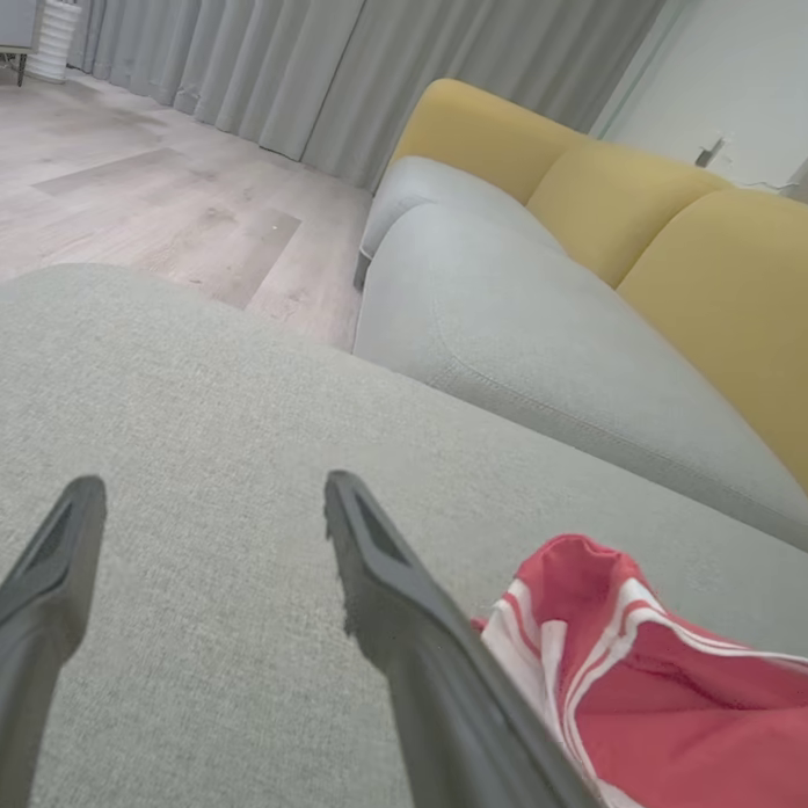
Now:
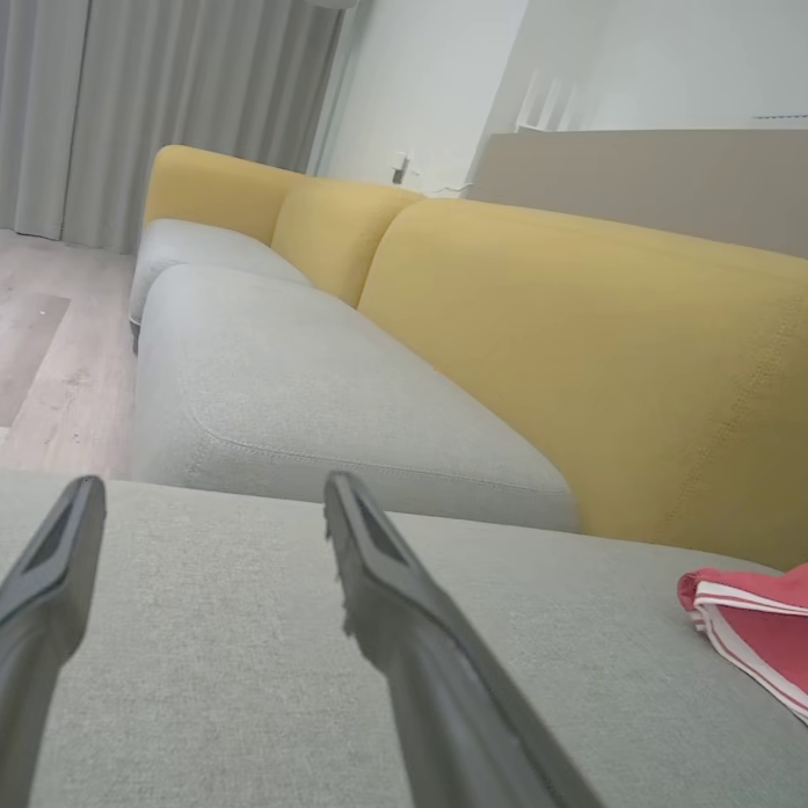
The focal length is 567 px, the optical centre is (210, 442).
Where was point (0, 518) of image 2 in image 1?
[308, 360]
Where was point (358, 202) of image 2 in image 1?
[651, 176]
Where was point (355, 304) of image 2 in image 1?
[615, 284]
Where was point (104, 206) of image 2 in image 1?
[353, 134]
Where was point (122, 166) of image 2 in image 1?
[383, 94]
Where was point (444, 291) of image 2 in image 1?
[732, 292]
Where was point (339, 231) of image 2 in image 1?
[616, 204]
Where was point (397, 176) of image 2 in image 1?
[703, 158]
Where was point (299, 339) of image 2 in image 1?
[556, 300]
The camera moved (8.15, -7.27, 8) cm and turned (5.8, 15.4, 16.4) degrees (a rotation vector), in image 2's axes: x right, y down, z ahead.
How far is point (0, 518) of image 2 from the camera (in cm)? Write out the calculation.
Same point in image 1: (308, 360)
Lens distortion: small
Without the rotation = (308, 360) rotated by (-5.8, -15.4, -16.4) degrees = (138, 416)
Disparity in x = 138 - 0 = 138 px
Pixels from centre = 138 - 210 = -72 px
Depth = (focal length * move right - pixels from centre * move ahead) / disparity = (567 * 8.15 - (-72) * 8) / 138 = (4621.05 - (-576)) / 138 = 5197.05 / 138 = 37.7 cm
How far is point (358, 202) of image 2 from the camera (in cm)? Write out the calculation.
Same point in image 1: (651, 176)
Lens distortion: too large to triangulate
Depth by eye: about 184.0 cm
